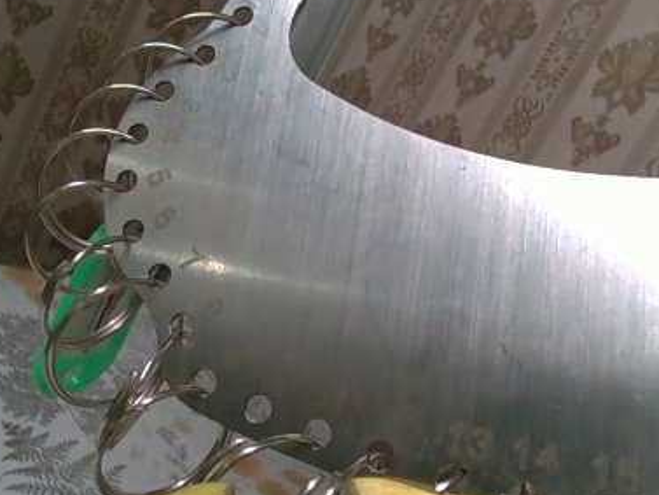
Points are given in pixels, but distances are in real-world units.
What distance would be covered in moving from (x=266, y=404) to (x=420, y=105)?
0.68m

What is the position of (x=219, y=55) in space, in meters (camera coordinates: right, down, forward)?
(-0.019, -0.033, 0.117)

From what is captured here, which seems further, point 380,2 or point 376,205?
point 380,2

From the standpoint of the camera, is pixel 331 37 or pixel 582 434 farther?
pixel 331 37

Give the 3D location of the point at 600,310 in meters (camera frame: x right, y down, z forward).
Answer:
(0.035, 0.008, 0.091)

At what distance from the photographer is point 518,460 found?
8.9 cm

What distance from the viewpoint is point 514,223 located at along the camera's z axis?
97mm

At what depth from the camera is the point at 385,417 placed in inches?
3.70

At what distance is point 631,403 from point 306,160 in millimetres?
57

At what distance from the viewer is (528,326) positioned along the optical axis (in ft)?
0.30

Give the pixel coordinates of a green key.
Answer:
(81, 340)

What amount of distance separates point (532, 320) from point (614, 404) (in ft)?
0.05

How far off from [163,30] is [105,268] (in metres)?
0.67

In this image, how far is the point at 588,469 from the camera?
8.7 cm

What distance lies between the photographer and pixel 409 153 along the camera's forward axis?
0.10 metres

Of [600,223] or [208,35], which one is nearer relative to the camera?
[600,223]

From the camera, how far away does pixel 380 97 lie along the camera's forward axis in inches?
30.91

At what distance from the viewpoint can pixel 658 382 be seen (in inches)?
3.44
